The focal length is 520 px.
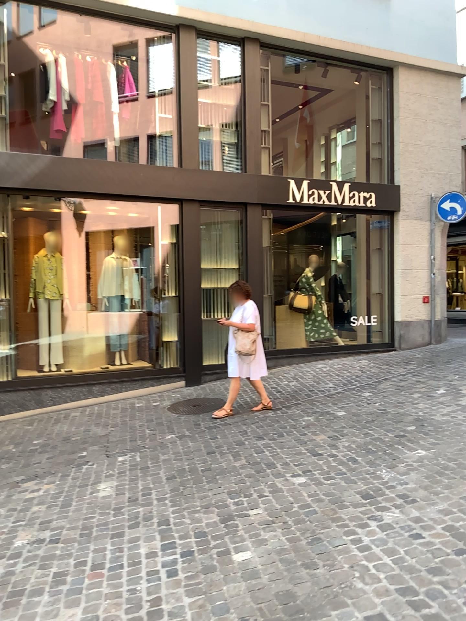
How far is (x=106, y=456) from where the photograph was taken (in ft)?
16.1

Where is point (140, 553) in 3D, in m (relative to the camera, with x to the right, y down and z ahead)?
(-0.54, 1.41, 2.98)

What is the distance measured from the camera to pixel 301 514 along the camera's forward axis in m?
3.26

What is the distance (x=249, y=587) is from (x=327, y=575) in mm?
387

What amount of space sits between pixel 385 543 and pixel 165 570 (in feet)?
3.90

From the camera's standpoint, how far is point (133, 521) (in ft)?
11.3

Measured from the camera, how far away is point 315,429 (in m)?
5.00

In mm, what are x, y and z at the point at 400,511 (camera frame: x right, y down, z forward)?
(1000, 1220, 3105)

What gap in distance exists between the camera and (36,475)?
15.0 ft

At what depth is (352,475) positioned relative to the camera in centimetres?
377

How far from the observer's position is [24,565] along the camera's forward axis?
119 inches

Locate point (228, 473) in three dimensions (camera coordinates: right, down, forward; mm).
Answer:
(-47, 1317, 4141)

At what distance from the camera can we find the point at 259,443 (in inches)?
187

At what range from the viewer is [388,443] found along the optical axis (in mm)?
4340
